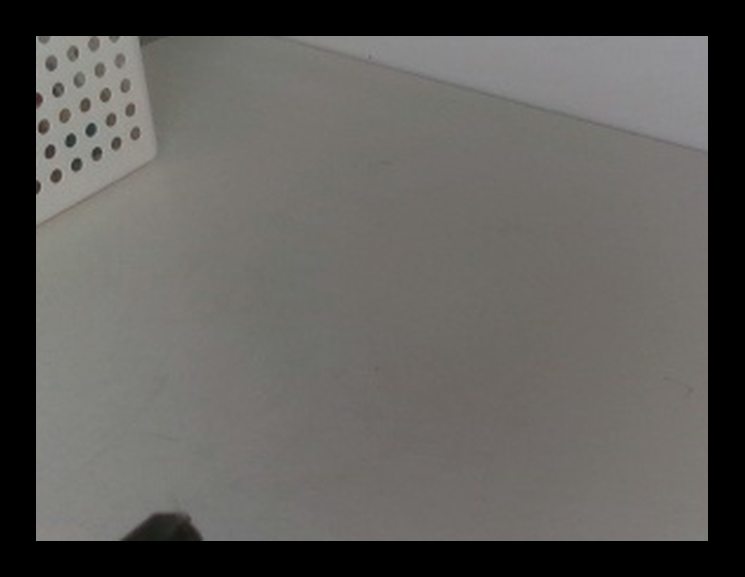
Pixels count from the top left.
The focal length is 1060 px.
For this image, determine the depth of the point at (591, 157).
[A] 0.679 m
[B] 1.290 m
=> [A] 0.679 m
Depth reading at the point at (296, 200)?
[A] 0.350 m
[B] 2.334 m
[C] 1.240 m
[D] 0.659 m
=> [D] 0.659 m
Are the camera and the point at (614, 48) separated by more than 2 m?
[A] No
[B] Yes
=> [A] No
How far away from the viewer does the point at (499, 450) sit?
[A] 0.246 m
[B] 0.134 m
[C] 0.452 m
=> [C] 0.452 m
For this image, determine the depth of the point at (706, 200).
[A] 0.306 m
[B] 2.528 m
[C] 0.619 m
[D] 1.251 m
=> [C] 0.619 m
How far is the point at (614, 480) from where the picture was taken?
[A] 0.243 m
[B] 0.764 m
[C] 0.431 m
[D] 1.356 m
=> [C] 0.431 m
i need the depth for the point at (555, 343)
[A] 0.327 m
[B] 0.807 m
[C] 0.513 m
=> [C] 0.513 m
